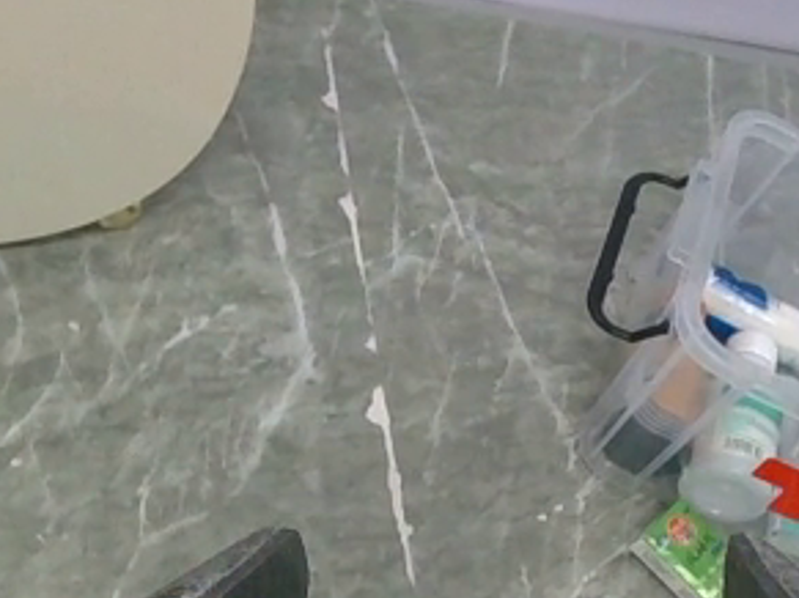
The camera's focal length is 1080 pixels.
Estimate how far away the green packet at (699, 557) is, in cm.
54.0
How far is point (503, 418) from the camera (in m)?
0.53
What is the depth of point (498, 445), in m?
0.52
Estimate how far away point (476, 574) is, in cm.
48.4
